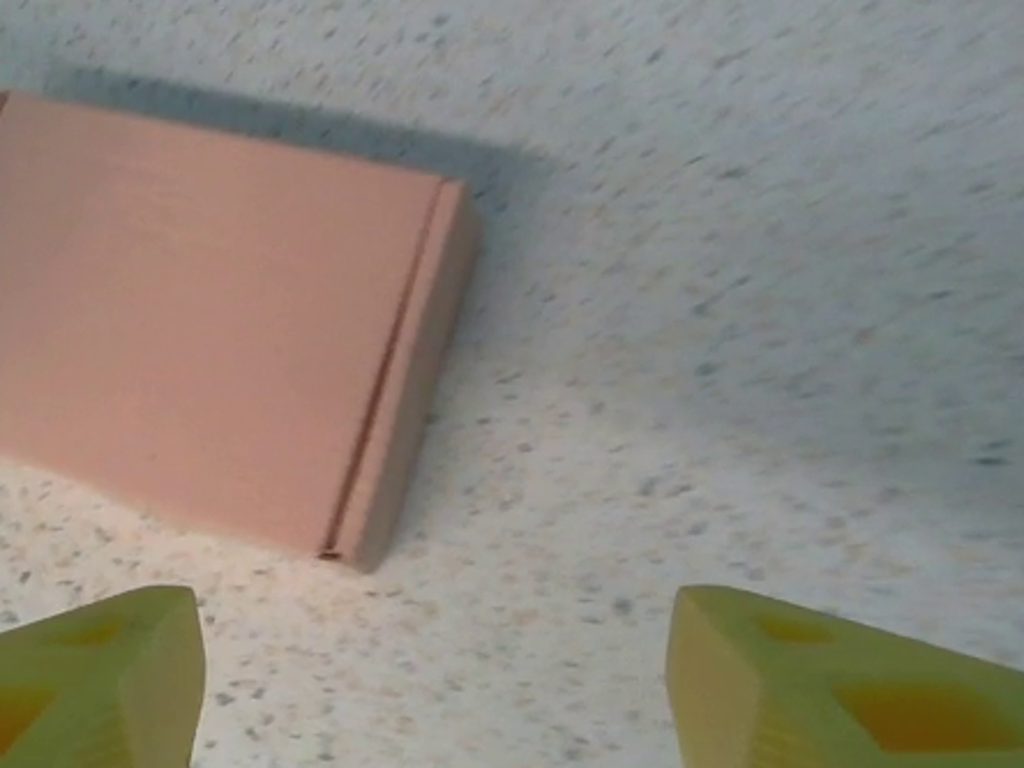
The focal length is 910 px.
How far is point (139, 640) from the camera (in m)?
0.08
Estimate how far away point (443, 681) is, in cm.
23.7
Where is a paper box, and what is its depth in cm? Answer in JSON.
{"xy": [176, 317], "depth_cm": 23.7}
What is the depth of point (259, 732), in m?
0.24
